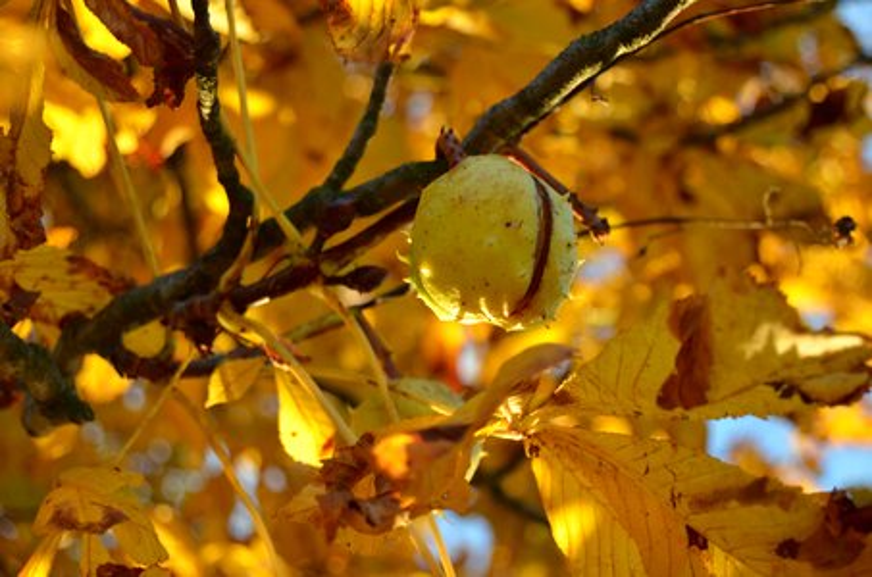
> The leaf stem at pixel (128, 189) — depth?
0.697 m.
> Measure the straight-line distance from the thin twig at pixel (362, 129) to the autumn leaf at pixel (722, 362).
0.143 m.
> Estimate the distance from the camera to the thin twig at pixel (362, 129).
0.648 m.
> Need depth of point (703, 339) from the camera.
0.607 m.
